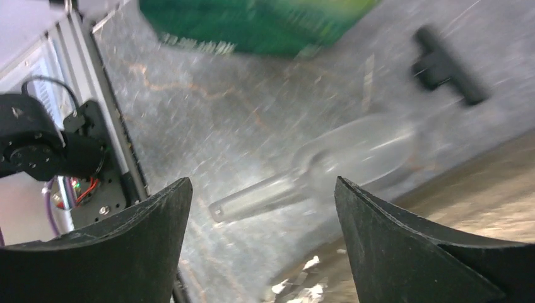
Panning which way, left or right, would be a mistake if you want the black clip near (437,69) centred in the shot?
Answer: Left.
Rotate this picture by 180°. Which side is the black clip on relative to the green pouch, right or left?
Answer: Left.
